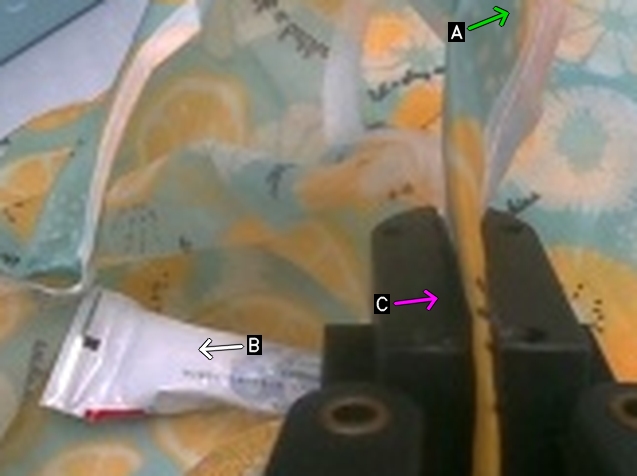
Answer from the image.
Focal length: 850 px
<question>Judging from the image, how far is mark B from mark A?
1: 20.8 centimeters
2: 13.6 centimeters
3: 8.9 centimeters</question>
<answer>2</answer>
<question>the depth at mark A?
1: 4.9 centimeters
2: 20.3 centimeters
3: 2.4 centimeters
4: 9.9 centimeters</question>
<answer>4</answer>
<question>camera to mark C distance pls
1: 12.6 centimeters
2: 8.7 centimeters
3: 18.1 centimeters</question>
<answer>2</answer>
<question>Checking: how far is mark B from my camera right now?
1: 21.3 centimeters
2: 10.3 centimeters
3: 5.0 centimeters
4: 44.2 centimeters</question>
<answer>1</answer>
